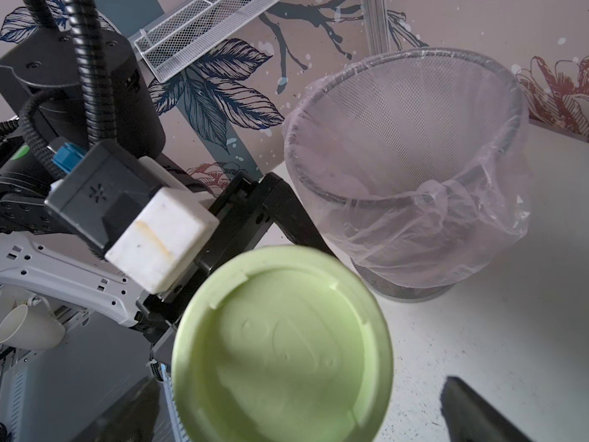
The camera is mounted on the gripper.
Question: the depth at the spot at pixel (481,308)? [centimetres] Number only.
Answer: 41.4

Question: Find out if the spot at pixel (301,64) is farther than 200 centimetres from the camera
Answer: No.

Question: From where this photo was taken, how far away is the spot at pixel (150,401)? [centimetres] Number only.
Answer: 9.2

Question: Does the spot at pixel (433,216) appear closer to the camera than the spot at pixel (548,309) in this picture?
Answer: Yes.

